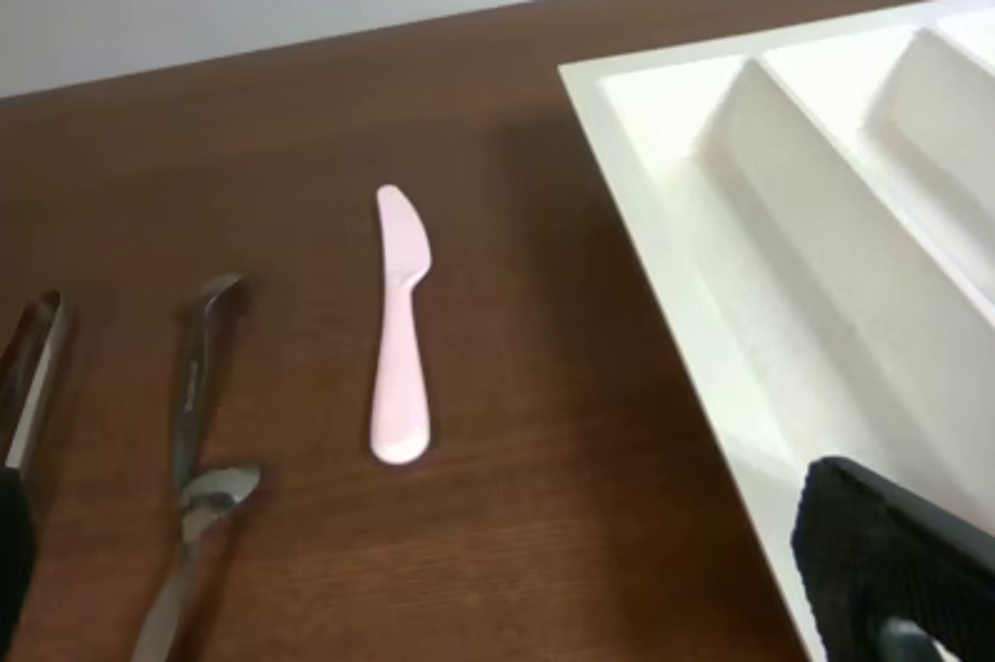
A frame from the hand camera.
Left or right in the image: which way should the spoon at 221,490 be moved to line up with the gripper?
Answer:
right
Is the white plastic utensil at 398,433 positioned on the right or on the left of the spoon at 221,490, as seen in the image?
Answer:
right
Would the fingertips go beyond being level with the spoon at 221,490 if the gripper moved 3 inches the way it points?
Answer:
no
